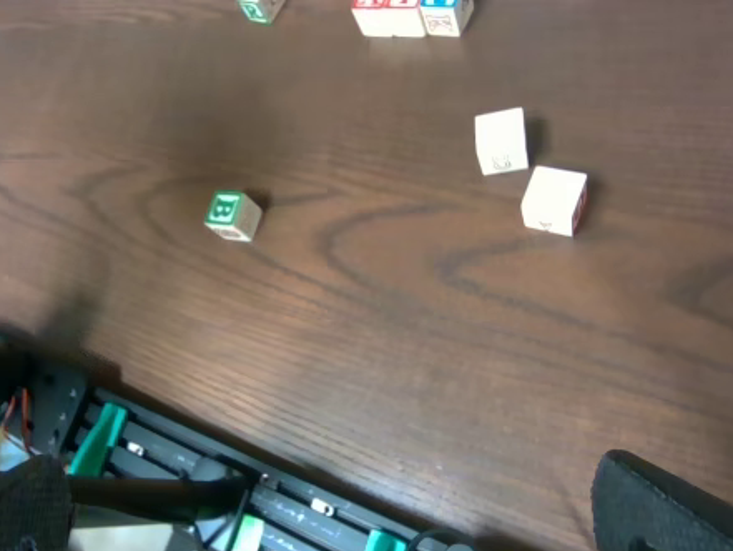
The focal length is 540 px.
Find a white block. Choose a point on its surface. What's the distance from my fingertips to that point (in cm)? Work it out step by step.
Where the fingertips would meet: at (321, 495), depth ~ 9.5 cm
White block: at (499, 125), depth ~ 34.9 cm
Forward = object depth - fingertip depth = 34.9 - 9.5 = 25.4 cm
Right of the fingertips ~ 11.5 cm
Down from the fingertips ~ -14.6 cm
Total distance = sqrt(forward**2 + right**2 + down**2) = sqrt(25.4**2 + 11.5**2 + (-14.6)**2) = 31.5 cm
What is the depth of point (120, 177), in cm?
54.5
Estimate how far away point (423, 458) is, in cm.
33.3
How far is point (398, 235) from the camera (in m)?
0.389
